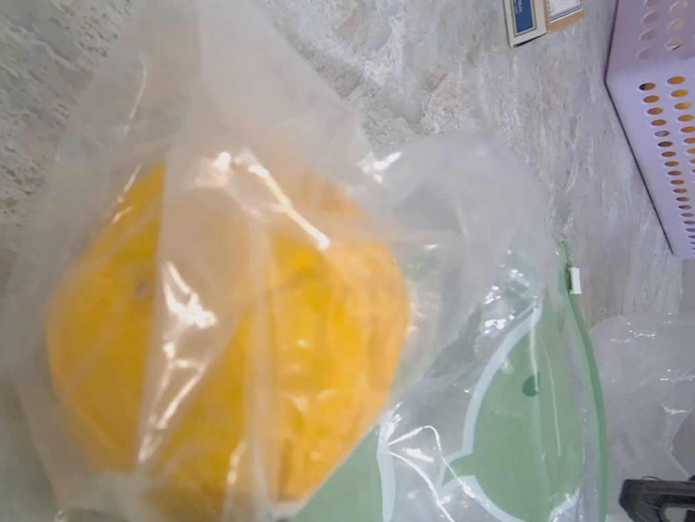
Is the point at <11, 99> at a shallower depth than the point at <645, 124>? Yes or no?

Yes.

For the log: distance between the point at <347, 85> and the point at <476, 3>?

About 11.4 centimetres.

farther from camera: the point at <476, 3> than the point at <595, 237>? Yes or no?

No.

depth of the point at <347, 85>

About 17.7 centimetres.

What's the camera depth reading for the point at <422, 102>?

About 21.8 centimetres.

